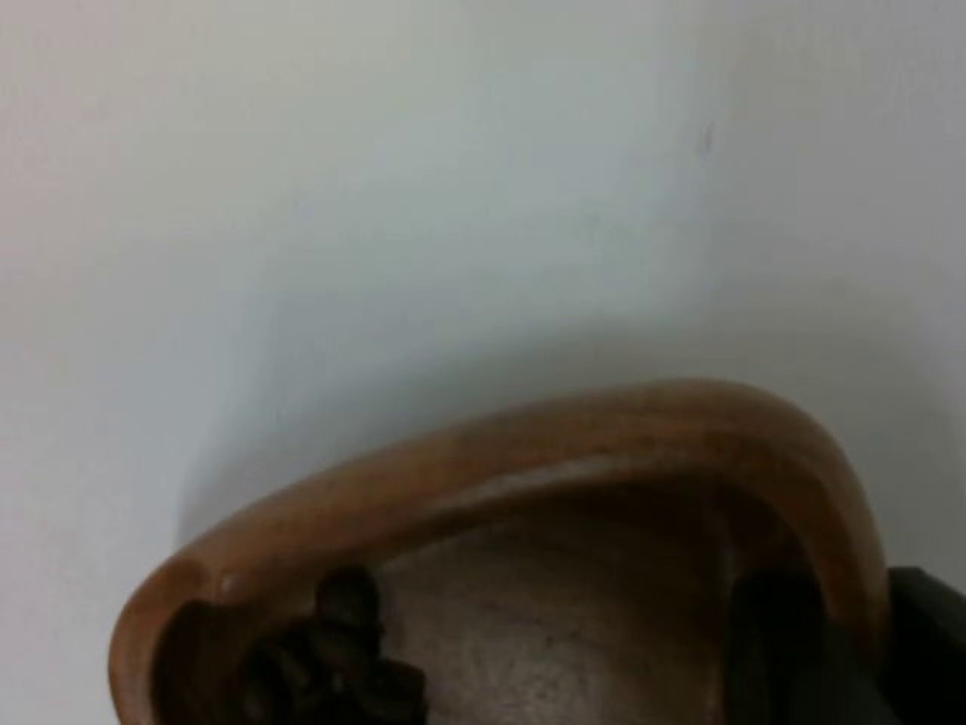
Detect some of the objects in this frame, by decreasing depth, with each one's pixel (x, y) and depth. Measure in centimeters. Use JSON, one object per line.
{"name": "dark brown coffee bean", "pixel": [391, 692], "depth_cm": 12.7}
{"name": "dark brown coffee bean", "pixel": [349, 597], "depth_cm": 12.6}
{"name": "dark brown coffee bean", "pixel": [334, 648], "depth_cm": 12.6}

